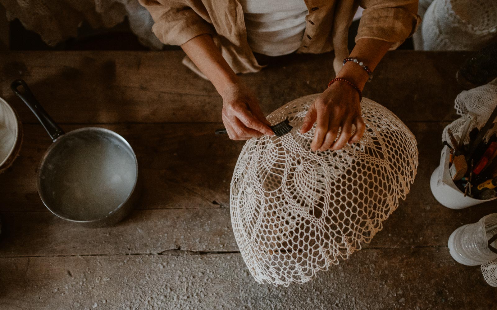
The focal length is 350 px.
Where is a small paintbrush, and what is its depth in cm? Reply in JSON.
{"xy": [275, 128], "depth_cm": 59.7}
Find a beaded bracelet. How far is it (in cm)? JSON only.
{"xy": [349, 84], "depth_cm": 62.7}
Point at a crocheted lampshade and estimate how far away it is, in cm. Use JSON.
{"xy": [316, 194], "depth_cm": 62.3}
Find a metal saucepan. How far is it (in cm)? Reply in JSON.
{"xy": [84, 170], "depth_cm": 82.6}
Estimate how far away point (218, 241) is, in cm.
80.7
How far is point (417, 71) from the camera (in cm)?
91.7
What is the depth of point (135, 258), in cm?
79.9
